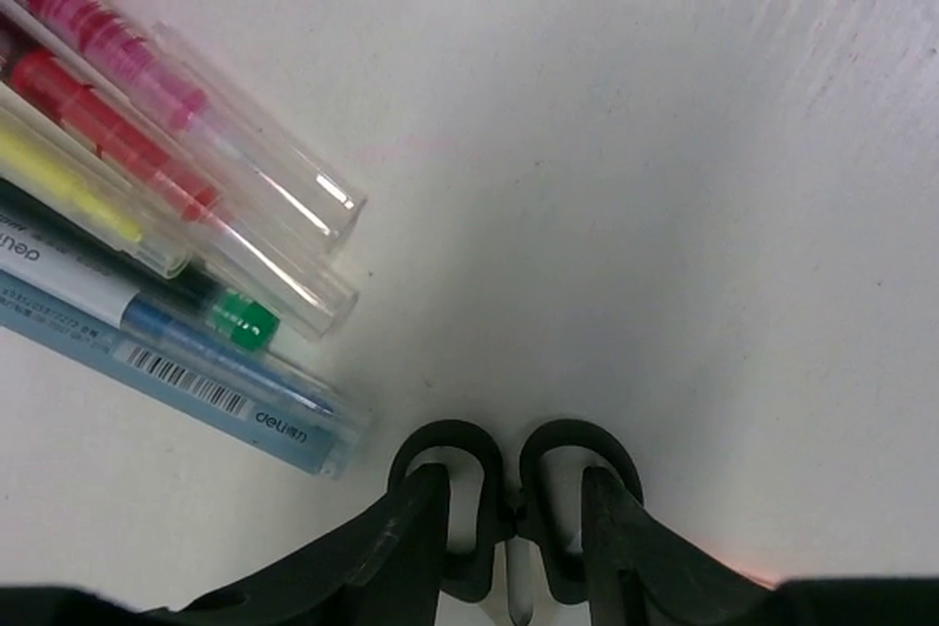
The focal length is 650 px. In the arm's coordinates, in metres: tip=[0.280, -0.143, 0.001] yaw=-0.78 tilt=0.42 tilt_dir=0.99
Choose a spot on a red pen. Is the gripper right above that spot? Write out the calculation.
Red pen: at (30, 67)
Going straight down, the gripper lands at: (511, 479)
Gap right in the picture: about -0.077 m
Gap up in the picture: about 0.085 m
Picture right, in the arm's axes = (cos(yaw), sin(yaw)) = (cos(-0.78), sin(-0.78)) = (0.711, -0.703)
Picture up, in the arm's axes = (-sin(yaw), cos(yaw)) = (0.703, 0.711)
Move = gap right * picture right + gap up * picture up = -0.077 * (0.711, -0.703) + 0.085 * (0.703, 0.711) = (0.005, 0.115) m
New position = tip + move = (0.280, -0.143) + (0.005, 0.115) = (0.285, -0.028) m
Distance to move = sqrt(0.005^2 + 0.115^2) = 0.115 m
Lined up (within 0.02 m)? 0.115 >= 0.02, so no
